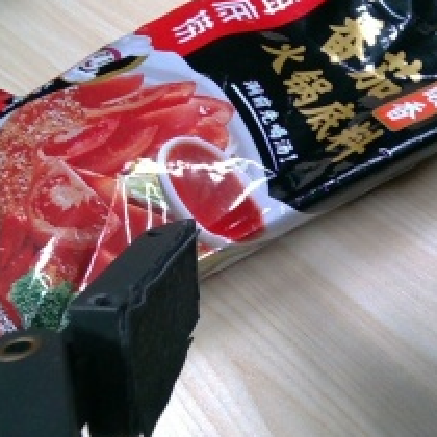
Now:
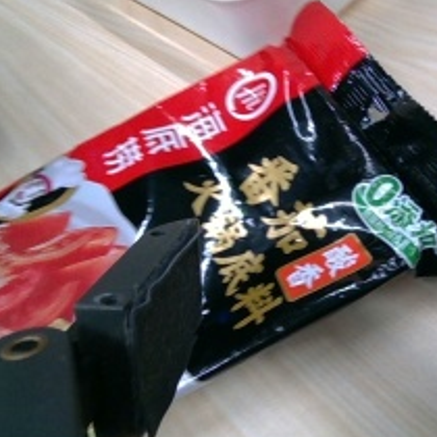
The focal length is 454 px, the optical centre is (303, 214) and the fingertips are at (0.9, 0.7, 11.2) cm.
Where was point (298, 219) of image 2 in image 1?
[389, 69]
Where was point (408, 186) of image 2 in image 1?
out of view
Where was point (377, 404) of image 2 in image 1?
out of view
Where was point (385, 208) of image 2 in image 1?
out of view
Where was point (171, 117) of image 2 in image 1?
out of view
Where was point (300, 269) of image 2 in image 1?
[399, 106]
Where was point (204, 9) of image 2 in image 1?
out of view
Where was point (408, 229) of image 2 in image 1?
out of view
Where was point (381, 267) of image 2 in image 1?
out of view
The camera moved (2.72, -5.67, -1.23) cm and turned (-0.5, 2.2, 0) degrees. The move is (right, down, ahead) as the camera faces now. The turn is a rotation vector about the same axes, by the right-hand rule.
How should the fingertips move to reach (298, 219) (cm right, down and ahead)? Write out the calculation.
In image 1: (389, 69)
Lens distortion: small
Without the rotation = (389, 69) rotated by (0.5, -2.2, 0) degrees = (371, 66)
Parallax in y = 66 - 219 = -153 px
Pixels from centre = 66 - 214 = -148 px
Depth = (focal length × move down - pixels from centre × move ahead) / parallax = (454 × (-5.67) - (-148) × (-1.23)) / (-153) = (-2574.18 - 182.04) / (-153) = -2756.22 / (-153) = 18.0 cm
Right of the camera = (x - centre x) × depth / focal length = (298 - 303) × 18.0 / 454 = -0.2 cm
Down from the camera = (y - centre y) × depth / focal length = (219 - 214) × 18.0 / 454 = 0.2 cm
From the fingertips = (right, down, depth) - fingertips = (-0.2, 0.2, 18.0) - (0.9, 0.7, 11.2) = (-1.1, -0.5, 6.8) cm
Between the fingers? no
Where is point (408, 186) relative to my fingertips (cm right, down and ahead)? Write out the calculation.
In image 1: out of view, so can't triangulate
Depth ≈ 16.8 cm
Right of the camera = (x - centre x) × depth / focal length = (408 - 303) × 16.8 / 454 = 3.9 cm
Down from the camera = (y - centre y) × depth / focal length = (186 - 214) × 16.8 / 454 = -1.0 cm
From the fingertips = (right, down, depth) - fingertips = (3.9, -1.0, 16.8) - (0.9, 0.7, 11.2) = (3.0, -1.7, 5.6) cm
Between the fingers? no
